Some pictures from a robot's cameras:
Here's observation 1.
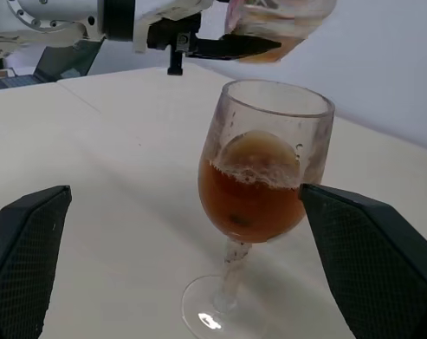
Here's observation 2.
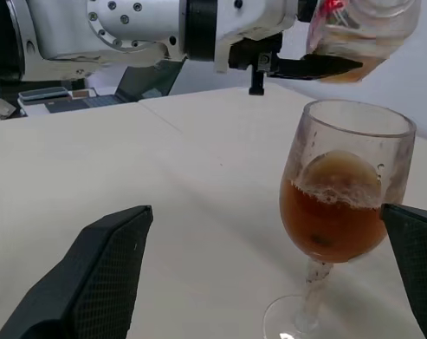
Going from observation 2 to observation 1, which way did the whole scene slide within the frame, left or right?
left

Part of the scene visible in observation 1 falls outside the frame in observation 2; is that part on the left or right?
right

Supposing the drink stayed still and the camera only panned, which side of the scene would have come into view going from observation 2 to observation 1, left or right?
right

